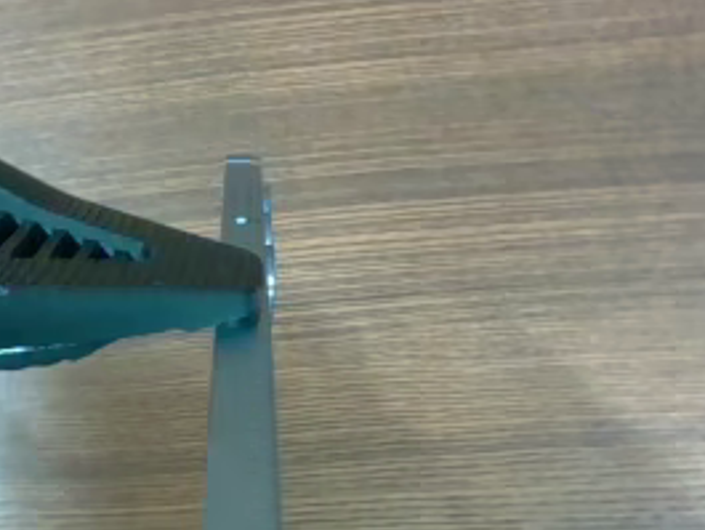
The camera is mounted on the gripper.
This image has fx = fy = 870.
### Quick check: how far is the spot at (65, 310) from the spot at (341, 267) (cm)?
24.2 centimetres.

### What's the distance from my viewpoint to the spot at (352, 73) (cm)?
37.6 centimetres.

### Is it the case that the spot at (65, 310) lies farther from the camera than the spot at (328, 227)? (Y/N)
N.

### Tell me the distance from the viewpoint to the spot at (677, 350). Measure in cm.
33.5 centimetres.

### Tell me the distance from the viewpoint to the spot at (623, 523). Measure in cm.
31.1 centimetres.

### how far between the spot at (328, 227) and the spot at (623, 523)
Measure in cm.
15.4 centimetres.

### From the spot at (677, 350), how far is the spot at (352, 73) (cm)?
17.0 centimetres.

